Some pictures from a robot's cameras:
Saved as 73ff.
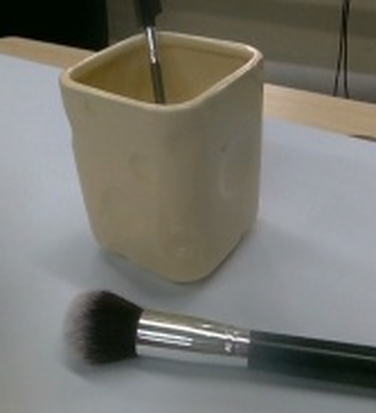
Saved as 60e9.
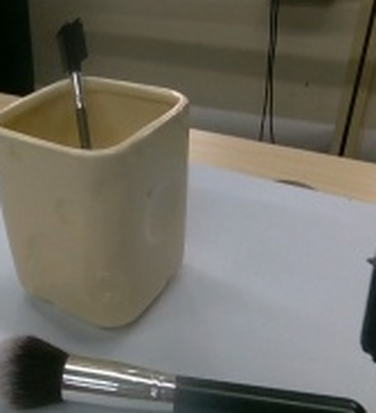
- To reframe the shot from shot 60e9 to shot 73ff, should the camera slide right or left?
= left
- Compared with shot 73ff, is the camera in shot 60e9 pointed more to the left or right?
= right
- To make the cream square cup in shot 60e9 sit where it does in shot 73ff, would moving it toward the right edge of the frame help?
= yes
